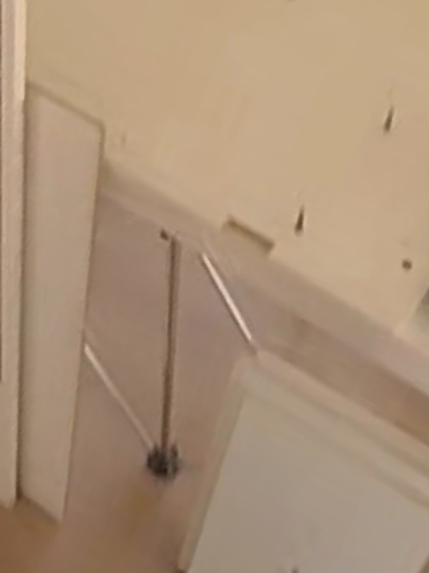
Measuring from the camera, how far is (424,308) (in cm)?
100.1

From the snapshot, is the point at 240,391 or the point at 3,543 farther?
the point at 3,543

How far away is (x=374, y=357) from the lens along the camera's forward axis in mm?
1013

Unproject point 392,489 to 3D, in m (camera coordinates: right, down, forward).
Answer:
(0.219, 0.250, 1.209)

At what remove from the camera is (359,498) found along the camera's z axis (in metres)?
1.246

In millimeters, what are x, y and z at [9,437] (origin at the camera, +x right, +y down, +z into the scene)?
(-332, 246, 1562)

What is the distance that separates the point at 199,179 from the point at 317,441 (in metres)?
0.368

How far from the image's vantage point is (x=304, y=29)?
1242 millimetres

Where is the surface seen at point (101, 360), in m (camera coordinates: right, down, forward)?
(-0.193, 0.127, 1.656)

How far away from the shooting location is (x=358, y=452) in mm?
1221

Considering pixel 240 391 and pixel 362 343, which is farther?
pixel 240 391

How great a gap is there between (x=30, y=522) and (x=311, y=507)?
0.611 m

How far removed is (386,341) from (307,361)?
0.810 m

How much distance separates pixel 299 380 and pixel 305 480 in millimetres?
151

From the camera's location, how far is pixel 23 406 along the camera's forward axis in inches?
57.90

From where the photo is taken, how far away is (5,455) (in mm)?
1579

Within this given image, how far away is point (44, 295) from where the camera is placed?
4.248ft

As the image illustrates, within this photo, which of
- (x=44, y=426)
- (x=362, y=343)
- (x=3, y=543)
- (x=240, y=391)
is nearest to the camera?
(x=362, y=343)

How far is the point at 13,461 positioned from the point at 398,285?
0.828m

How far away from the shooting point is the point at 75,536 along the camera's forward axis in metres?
1.711

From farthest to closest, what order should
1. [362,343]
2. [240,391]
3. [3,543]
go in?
[3,543], [240,391], [362,343]

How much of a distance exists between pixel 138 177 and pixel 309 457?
0.426 metres

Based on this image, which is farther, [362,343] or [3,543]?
[3,543]
